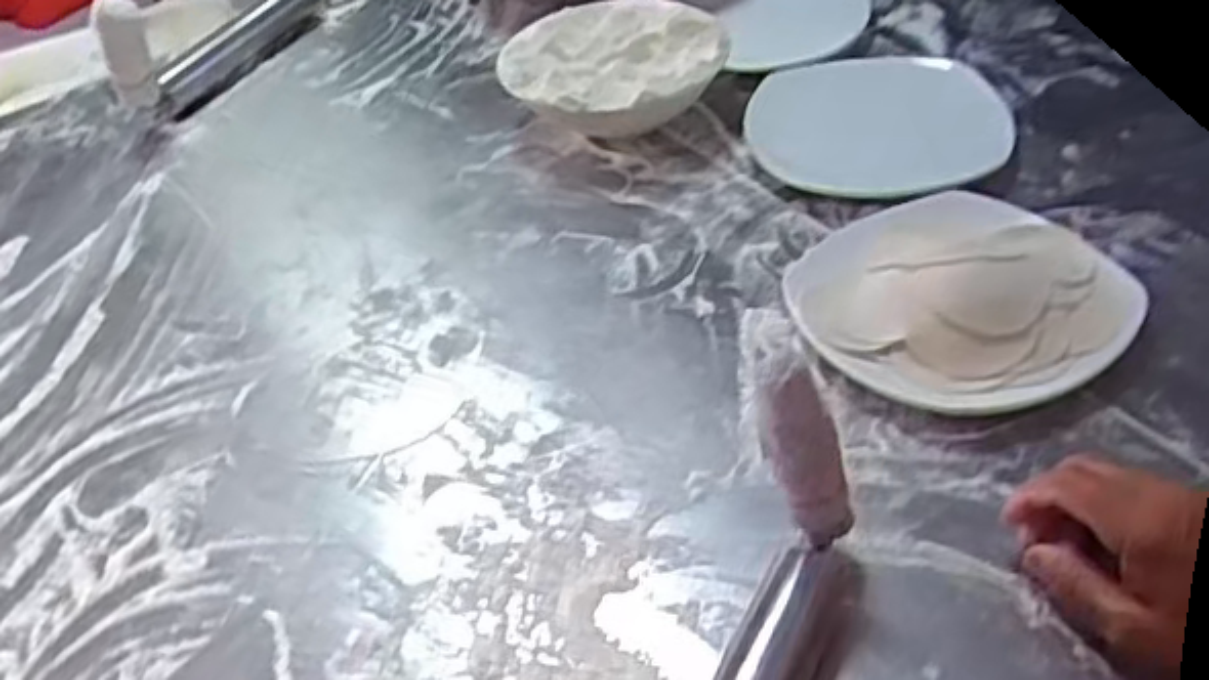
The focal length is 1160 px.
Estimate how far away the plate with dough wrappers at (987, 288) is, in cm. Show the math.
Edge pixels: (812, 245), (1104, 371)
True span: about 17.9 cm
Span in the image = sqrt((1104 - 812)^2 + (371 - 245)^2) = 318 px
Distance = focal length * true span / span in the image = 1160 * 17.9 / 318 = 65.3 cm
